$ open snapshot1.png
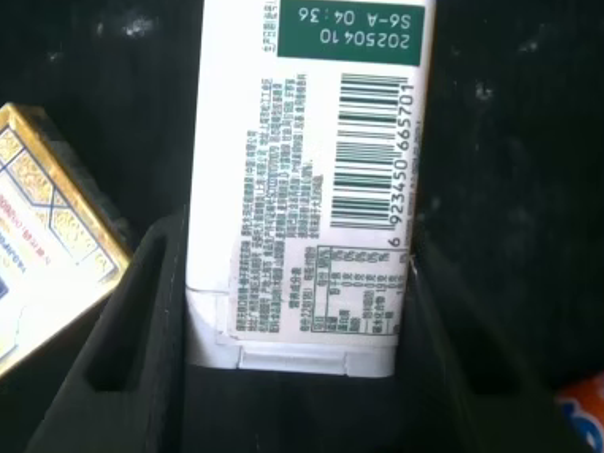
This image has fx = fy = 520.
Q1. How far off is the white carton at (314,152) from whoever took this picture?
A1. 0.105 m.

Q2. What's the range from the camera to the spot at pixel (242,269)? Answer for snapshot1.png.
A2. 0.106 m.

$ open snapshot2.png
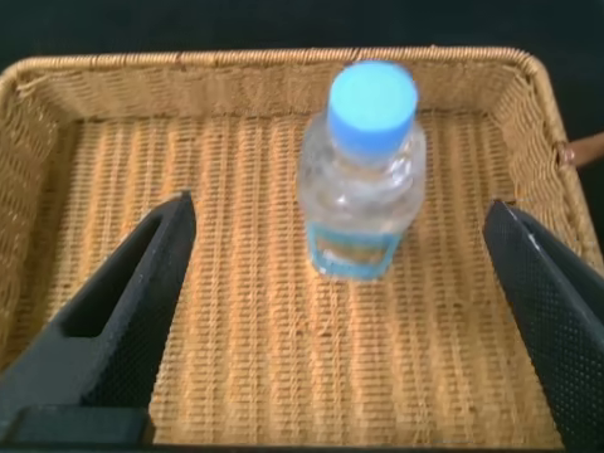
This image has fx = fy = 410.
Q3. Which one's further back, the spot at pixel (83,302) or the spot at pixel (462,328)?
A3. The spot at pixel (462,328).

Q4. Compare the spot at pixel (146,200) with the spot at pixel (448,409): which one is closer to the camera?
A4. The spot at pixel (448,409).

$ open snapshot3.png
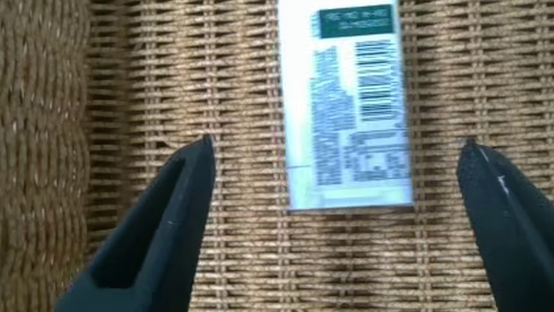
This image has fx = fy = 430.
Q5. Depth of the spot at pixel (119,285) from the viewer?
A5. 0.083 m.

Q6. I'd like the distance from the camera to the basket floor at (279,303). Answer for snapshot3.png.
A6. 0.181 m.

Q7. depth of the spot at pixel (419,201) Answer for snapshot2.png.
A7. 0.188 m.

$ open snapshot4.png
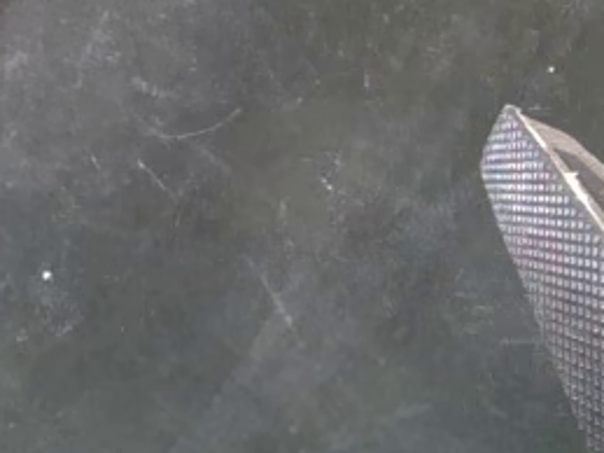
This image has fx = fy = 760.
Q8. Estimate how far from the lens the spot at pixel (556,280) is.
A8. 0.113 m.

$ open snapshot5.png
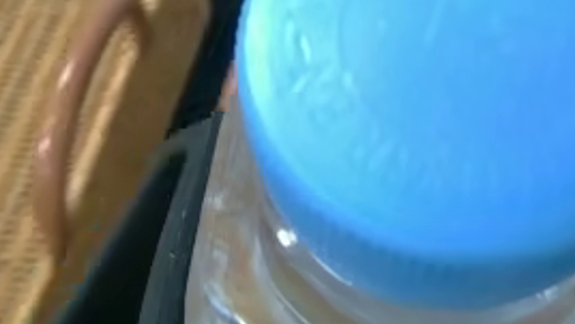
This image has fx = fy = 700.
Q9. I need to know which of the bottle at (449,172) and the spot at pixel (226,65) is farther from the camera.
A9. The spot at pixel (226,65).

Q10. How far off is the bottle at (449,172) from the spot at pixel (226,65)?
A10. 0.361 m.

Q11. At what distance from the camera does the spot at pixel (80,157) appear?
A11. 0.318 m.

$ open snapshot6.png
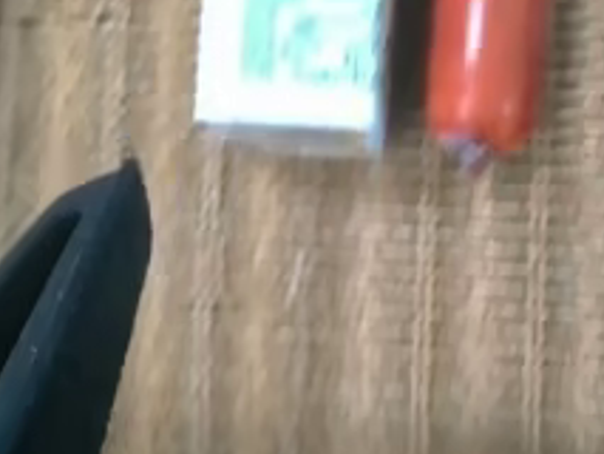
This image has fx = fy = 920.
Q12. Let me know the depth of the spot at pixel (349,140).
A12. 0.220 m.

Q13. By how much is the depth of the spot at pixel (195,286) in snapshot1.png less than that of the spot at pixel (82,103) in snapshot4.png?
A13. 0.156 m.

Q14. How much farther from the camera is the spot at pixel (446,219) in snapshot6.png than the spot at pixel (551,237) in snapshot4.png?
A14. 0.129 m.

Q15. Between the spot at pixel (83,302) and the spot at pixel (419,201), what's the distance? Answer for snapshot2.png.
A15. 0.146 m.

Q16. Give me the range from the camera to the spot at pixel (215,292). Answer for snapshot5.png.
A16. 0.095 m.

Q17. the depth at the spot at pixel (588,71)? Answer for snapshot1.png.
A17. 0.144 m.

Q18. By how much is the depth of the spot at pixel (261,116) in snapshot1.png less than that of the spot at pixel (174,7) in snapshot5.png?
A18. 0.278 m.

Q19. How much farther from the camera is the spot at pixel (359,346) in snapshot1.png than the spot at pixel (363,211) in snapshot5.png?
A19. 0.044 m.

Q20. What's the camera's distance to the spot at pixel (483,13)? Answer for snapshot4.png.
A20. 0.248 m.

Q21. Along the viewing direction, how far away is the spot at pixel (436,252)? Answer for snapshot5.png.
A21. 0.063 m.

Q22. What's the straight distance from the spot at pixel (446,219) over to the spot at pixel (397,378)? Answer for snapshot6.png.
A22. 0.044 m.

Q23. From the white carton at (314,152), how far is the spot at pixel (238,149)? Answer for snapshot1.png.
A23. 0.015 m.

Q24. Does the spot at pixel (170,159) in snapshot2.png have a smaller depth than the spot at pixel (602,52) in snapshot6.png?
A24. No.

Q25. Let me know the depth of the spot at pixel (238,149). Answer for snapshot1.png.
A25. 0.106 m.

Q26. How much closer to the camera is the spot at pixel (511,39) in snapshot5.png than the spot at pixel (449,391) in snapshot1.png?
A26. 0.022 m.

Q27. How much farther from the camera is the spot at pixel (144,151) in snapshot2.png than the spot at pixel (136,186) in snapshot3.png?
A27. 0.152 m.

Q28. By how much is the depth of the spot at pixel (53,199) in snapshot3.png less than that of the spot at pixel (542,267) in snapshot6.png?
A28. 0.063 m.

